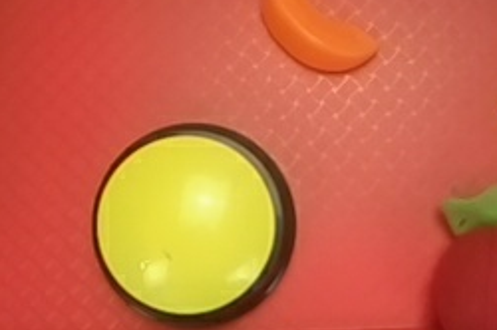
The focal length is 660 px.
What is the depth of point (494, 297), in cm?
25.5
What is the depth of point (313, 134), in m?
0.29
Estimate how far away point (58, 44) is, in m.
0.29
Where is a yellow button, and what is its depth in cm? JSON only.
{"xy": [189, 225], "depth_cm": 25.1}
